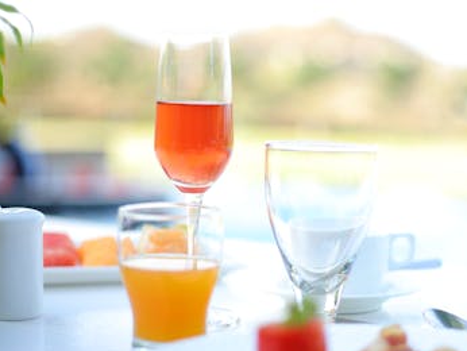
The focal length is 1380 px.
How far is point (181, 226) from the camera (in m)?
0.915
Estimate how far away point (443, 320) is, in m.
0.962
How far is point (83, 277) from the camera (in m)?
1.127
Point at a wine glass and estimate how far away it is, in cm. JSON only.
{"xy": [196, 126], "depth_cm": 103.0}
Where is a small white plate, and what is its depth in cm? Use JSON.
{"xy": [347, 300], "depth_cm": 103.2}
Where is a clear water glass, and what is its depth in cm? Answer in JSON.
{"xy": [319, 212], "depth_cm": 93.0}
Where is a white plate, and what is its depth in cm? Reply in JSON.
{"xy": [92, 274], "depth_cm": 112.8}
